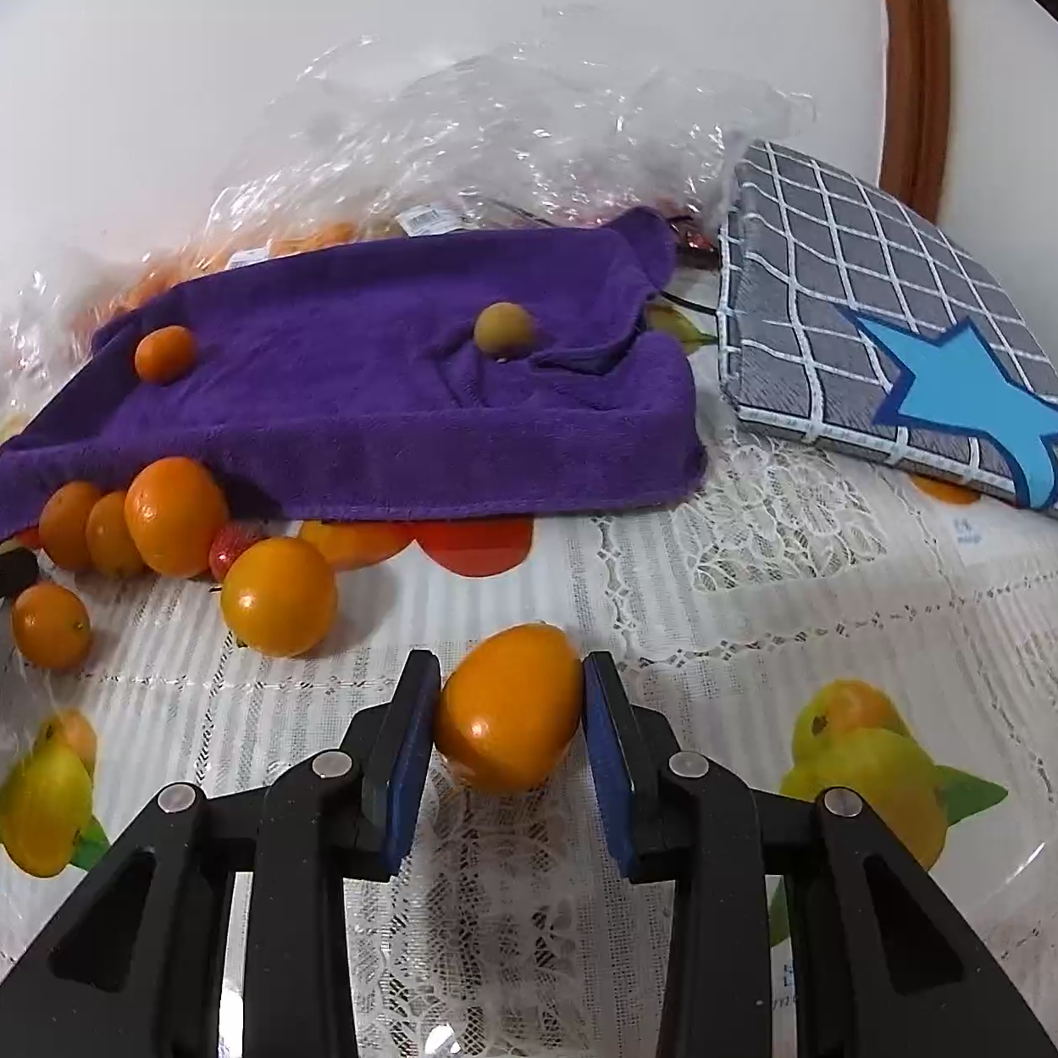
Quick one: is the small yellow round fruit at (506,329) under 0.053 m wide? Write 1 for yes and 0 for no.
1
Distance between the small yellow round fruit at (506,329) and the yellow-green round fruit at (840,707) please
Roughly is fine.
0.20 m.
